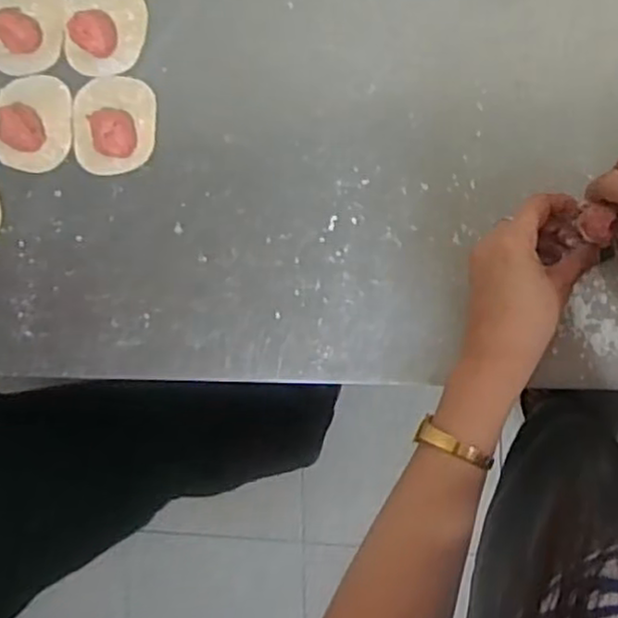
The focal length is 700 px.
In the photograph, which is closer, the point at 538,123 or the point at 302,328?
the point at 538,123

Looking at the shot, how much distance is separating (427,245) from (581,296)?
0.117 metres

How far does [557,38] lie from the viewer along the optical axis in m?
0.463

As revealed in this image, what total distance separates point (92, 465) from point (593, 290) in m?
0.639

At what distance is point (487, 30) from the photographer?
483 millimetres

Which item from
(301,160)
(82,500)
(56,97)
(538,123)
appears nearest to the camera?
(538,123)

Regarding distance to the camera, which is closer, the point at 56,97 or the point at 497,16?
the point at 497,16

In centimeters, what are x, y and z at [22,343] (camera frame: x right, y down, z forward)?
(-23.7, 2.7, 64.1)

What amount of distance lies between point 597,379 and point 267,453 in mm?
772

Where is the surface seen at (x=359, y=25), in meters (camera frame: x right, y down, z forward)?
(0.039, -0.213, 0.515)

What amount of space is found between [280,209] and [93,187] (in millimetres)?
164

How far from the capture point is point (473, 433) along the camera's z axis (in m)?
0.414

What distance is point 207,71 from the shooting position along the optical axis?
0.566 meters

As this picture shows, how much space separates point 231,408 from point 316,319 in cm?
53.6

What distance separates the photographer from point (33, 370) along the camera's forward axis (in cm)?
64.1

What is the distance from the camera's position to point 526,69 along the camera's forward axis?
18.61 inches

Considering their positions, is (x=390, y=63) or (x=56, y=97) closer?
(x=390, y=63)

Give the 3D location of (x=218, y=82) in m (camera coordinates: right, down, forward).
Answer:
(-0.070, -0.180, 0.563)

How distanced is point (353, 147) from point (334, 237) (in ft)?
0.229

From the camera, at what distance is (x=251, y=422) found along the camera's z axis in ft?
3.637

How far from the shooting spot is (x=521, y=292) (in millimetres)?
418

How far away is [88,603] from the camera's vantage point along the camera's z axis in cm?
160.4

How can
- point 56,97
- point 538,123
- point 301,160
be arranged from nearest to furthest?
point 538,123 < point 301,160 < point 56,97
